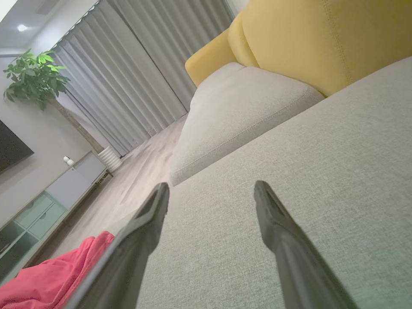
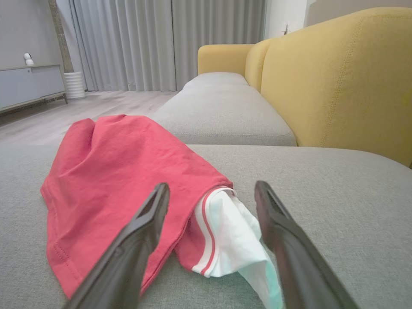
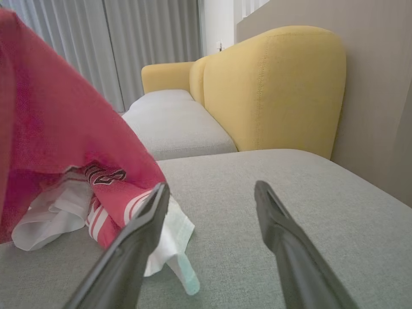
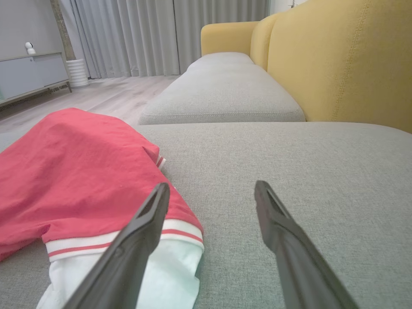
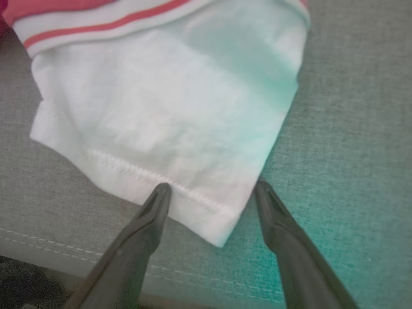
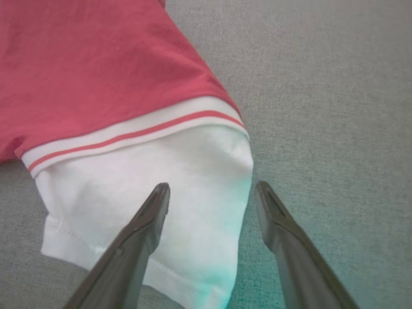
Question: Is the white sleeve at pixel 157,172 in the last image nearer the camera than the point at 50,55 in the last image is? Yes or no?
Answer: yes

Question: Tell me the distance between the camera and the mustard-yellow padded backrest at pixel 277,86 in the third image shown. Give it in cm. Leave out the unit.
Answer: 64

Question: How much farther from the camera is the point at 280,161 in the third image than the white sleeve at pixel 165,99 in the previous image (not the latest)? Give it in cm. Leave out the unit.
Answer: 37

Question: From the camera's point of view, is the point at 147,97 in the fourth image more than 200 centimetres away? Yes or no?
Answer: yes

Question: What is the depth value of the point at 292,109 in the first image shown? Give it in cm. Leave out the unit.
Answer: 63

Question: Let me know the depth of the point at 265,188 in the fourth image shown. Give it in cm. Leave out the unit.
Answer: 10

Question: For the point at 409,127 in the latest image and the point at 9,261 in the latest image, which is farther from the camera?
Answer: point at 409,127 in the latest image

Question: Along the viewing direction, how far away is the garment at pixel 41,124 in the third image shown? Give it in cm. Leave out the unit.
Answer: 22

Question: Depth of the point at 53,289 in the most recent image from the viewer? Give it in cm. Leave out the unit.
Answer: 12

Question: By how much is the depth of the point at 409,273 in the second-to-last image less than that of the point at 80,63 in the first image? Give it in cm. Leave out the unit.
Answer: 347

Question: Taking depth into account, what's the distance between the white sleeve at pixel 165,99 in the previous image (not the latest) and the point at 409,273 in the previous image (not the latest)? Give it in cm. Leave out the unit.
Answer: 13

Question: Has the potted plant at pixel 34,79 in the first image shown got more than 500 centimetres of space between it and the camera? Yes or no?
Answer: no

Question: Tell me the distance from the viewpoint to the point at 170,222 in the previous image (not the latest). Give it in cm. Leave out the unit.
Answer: 10

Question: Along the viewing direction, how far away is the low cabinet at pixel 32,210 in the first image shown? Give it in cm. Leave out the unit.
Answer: 199

